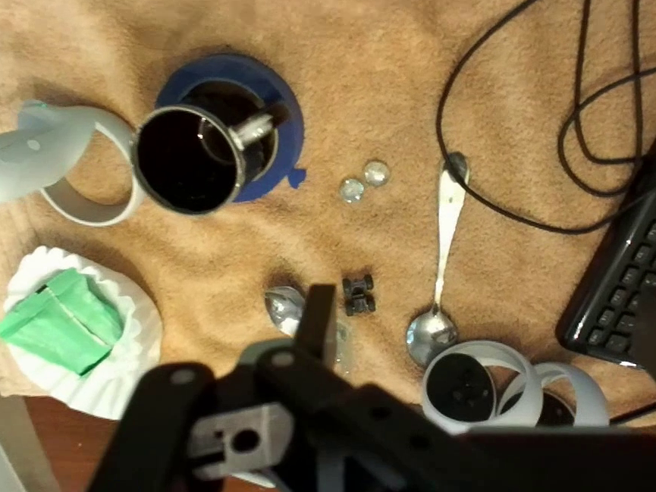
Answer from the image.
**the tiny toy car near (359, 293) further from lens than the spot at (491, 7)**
yep

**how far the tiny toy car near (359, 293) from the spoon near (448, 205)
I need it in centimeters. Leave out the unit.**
10.6

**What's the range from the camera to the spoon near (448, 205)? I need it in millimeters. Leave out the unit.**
420

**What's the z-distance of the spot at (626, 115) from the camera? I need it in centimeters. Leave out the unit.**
36.8

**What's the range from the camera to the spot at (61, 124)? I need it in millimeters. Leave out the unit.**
422

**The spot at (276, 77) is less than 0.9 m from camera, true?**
yep

